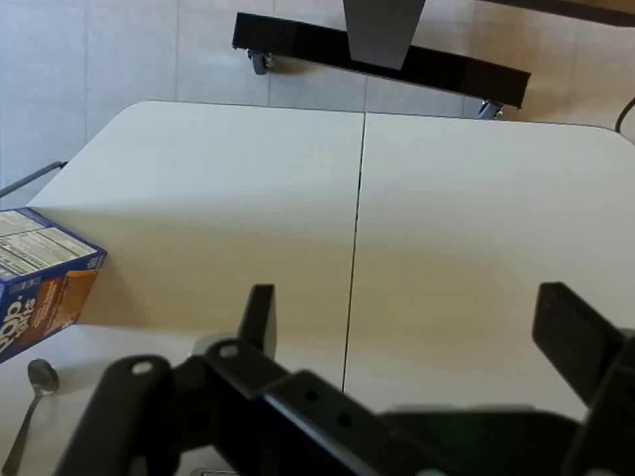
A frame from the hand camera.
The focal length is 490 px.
**i need the depth for the point at (49, 61)
I need it in centimetres. Answer in JSON.**
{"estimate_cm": 126.8}

**Compute the norm of the vector from the point at (138, 254) to the point at (49, 61). I need it in centimetres. Answer in JSON.**
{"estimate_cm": 104.9}

**Please report the distance between the lens and the point at (300, 248). I need it in centimetres. Answer in JSON.**
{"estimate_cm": 47.1}

**Hey, which is nearer the camera, the point at (138, 254) or the point at (454, 100)? Answer in JSON.**
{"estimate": "point at (138, 254)"}

**Estimate the distance between the camera and the point at (237, 114). I need it in centimetres. Answer in JSON.**
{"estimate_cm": 45.9}

**How far is it from the point at (237, 114) over to the point at (215, 22), in centimetres? Answer in JSON.**
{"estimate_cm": 88.2}

